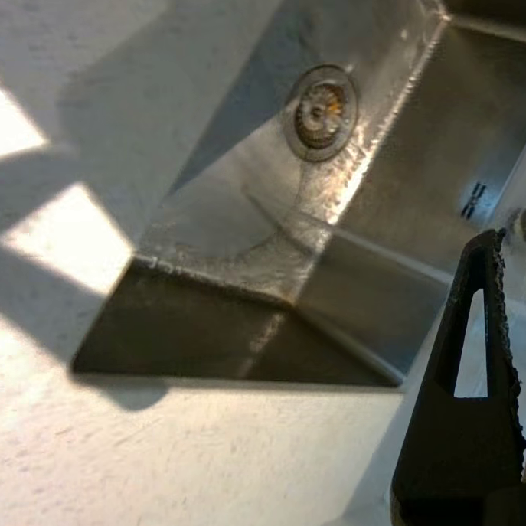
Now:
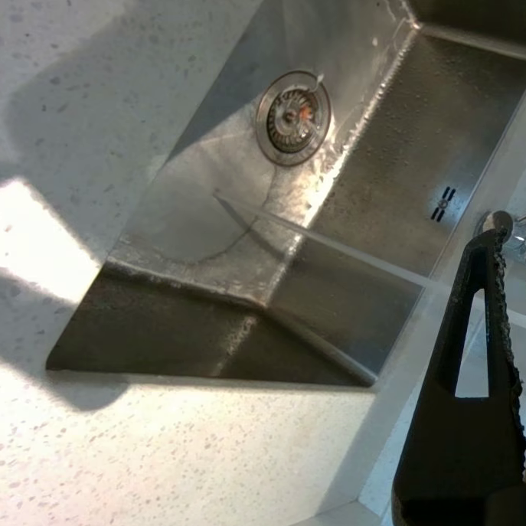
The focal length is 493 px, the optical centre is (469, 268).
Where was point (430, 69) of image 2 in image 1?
[460, 62]
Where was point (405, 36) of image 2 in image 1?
[434, 28]
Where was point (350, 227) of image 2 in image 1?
[379, 224]
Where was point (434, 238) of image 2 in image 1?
[464, 235]
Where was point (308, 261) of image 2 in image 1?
[336, 258]
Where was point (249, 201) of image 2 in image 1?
[278, 197]
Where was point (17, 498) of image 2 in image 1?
[42, 503]
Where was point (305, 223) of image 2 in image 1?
[333, 220]
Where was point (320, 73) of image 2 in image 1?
[348, 67]
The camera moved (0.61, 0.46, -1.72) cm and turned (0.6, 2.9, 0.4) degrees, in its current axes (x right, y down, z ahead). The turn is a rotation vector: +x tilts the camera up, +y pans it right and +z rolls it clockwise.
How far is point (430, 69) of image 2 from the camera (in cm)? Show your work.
Same point in image 1: (460, 62)
Lens distortion: small
Corrected for the turn = (460, 62) rotated by (-0.6, -2.9, -0.4) degrees = (434, 68)
Disparity in x = 434 − 430 = 4 px, too small to triangulate
Estimated depth ≈ 67.6 cm
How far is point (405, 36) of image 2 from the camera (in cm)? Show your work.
Same point in image 1: (434, 28)
Lens distortion: small
Corrected for the turn = (434, 28) rotated by (-0.6, -2.9, -0.4) degrees = (407, 34)
Disparity in x = 407 − 405 = 2 px, too small to triangulate
Estimated depth ≈ 67.8 cm
